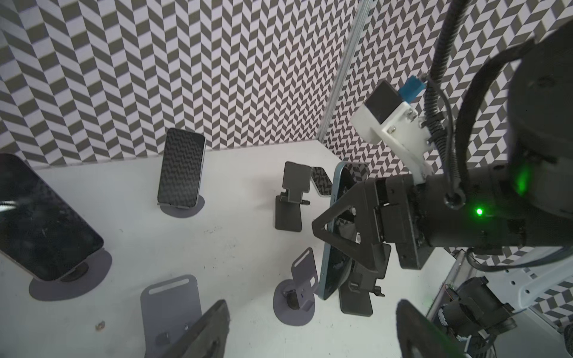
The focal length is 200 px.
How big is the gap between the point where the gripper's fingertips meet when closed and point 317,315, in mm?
341

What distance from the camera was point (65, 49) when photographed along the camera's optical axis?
380 mm

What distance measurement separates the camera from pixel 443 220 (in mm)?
148

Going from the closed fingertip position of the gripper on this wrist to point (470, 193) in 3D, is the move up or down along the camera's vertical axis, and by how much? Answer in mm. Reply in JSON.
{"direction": "up", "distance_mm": 49}

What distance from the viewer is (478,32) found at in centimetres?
52.0

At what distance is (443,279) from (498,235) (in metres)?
0.54

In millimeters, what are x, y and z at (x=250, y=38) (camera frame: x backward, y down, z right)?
(-566, -400, -146)

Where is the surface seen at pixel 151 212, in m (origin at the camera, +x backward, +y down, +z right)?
(-0.430, 0.045, -0.324)

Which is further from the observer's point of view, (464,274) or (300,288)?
(464,274)

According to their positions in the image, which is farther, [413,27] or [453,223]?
[413,27]

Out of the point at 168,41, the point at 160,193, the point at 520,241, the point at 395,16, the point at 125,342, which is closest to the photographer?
the point at 520,241

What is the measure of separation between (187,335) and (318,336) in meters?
0.36

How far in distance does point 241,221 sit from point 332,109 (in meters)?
0.68

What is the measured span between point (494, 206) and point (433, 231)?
0.131ft

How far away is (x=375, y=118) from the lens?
0.18 metres

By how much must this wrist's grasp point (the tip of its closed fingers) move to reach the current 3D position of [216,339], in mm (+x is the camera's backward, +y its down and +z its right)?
(13, 7, -36)

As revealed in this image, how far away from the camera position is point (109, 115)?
1.545 ft

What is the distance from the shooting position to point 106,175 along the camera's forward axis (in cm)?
46.0

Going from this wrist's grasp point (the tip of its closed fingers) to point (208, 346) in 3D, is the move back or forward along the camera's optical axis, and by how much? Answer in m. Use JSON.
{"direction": "back", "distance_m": 0.019}

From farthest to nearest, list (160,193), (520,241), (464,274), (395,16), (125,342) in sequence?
1. (395,16)
2. (464,274)
3. (160,193)
4. (125,342)
5. (520,241)

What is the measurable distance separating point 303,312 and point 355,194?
1.006 ft

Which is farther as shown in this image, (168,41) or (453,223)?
(168,41)

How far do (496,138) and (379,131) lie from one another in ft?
1.95

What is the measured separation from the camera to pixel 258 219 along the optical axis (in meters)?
0.51

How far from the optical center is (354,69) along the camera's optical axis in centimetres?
80.8

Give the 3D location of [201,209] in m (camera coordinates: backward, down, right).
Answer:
(-0.474, 0.044, -0.238)

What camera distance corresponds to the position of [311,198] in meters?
0.63
